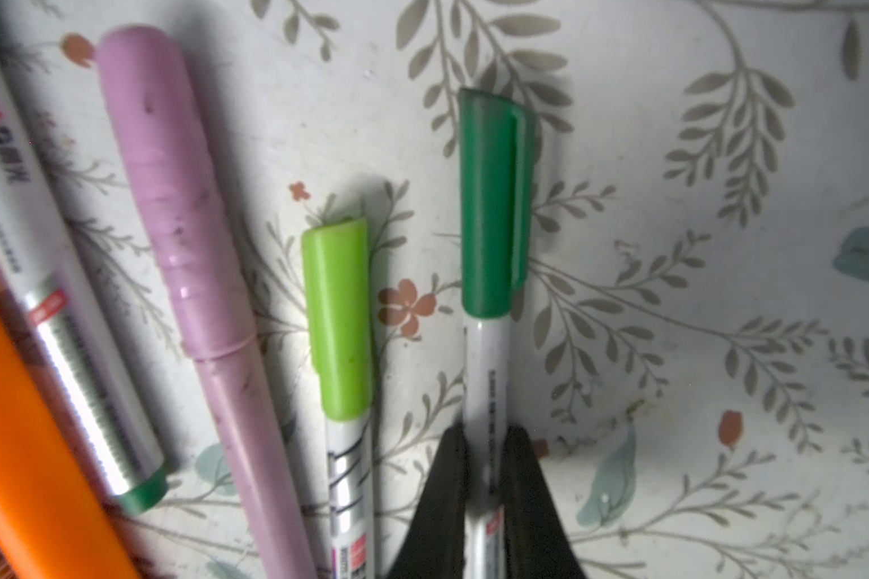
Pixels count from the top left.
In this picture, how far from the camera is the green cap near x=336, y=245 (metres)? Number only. 0.074
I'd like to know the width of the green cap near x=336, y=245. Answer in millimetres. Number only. 12
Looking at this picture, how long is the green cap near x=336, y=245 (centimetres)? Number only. 4.1
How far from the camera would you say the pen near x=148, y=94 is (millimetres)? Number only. 67
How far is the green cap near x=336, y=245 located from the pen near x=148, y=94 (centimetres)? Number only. 4.0
